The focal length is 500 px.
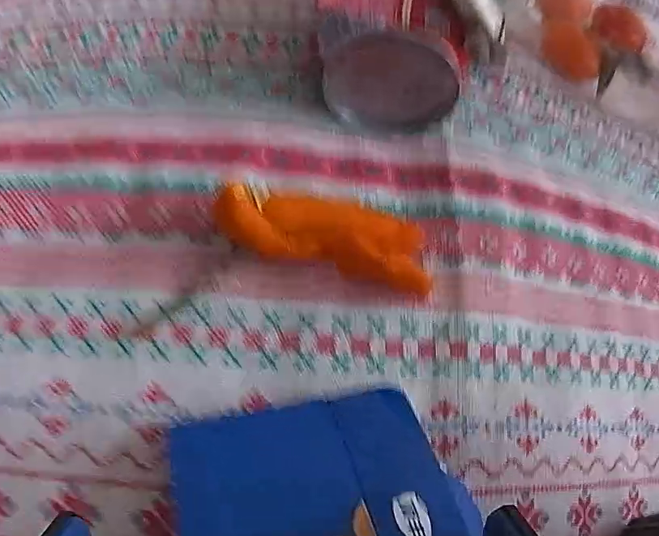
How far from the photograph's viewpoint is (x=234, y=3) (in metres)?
0.210

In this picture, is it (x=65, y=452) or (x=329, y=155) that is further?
(x=329, y=155)

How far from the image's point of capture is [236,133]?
17.8 cm

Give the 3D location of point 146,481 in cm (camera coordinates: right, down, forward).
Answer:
(-5.1, 5.8, 12.3)

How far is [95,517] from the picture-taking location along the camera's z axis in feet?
0.376

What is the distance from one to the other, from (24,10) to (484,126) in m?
0.220

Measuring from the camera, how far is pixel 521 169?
0.200 metres

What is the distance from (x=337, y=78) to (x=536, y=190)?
0.093 meters

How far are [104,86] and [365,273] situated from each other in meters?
0.126

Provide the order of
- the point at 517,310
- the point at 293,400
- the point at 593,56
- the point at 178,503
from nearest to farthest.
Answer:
the point at 178,503 → the point at 293,400 → the point at 517,310 → the point at 593,56

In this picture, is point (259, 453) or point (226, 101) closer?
point (259, 453)

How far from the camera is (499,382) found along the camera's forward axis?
0.514ft

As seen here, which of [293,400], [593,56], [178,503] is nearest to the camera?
[178,503]

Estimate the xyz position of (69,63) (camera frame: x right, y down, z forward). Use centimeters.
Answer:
(-10.4, -9.2, 17.8)

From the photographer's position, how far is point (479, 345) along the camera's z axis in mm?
161

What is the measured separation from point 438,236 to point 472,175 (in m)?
0.035

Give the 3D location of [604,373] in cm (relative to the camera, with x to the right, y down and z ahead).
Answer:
(10.7, 3.5, 16.9)

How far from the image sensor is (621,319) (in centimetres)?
18.3

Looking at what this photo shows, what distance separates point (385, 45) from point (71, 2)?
0.504ft

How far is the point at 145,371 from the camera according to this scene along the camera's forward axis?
136 millimetres

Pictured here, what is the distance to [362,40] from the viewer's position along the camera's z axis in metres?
0.156

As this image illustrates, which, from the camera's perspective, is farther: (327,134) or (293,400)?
(327,134)

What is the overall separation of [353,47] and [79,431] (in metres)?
0.149
